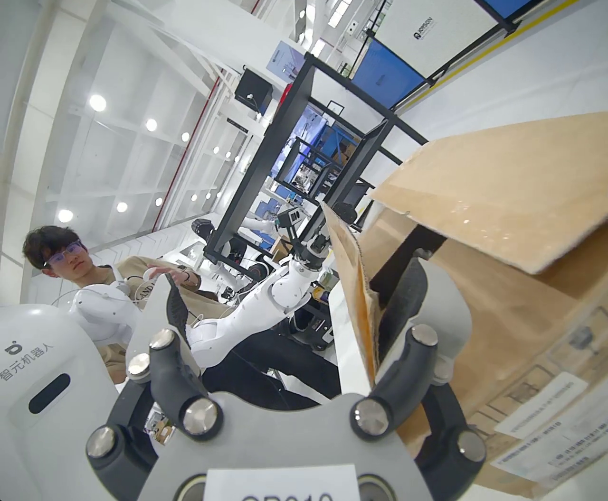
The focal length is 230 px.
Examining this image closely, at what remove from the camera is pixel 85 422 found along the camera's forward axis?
33.0cm

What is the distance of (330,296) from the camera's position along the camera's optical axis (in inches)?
30.35

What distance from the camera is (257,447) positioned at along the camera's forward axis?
55mm

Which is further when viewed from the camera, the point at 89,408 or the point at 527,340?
the point at 89,408

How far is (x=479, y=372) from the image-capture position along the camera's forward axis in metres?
0.12

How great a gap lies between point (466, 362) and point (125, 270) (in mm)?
1195

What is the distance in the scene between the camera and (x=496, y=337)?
12.3 cm

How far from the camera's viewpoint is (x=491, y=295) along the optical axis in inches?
5.41

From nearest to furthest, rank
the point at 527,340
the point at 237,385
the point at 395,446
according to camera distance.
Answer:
the point at 395,446, the point at 527,340, the point at 237,385

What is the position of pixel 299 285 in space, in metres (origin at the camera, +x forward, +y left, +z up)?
(0.547, -0.001, -0.088)

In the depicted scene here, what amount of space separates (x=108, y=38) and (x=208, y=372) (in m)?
5.42

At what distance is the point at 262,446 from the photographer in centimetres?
5.5

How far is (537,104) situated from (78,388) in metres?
2.21

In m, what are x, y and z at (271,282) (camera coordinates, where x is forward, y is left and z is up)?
(0.588, 0.068, -0.088)

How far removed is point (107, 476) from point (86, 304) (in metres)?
0.61

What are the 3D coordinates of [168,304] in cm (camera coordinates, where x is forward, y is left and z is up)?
(9.6, 5.4, -2.3)

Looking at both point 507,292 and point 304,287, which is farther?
point 304,287

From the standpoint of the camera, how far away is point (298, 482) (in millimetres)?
49

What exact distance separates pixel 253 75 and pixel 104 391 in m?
4.04

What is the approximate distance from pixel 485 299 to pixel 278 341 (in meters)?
0.92

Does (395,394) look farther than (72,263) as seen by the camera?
No

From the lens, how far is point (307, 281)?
54.2cm

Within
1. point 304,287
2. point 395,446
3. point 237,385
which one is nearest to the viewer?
point 395,446
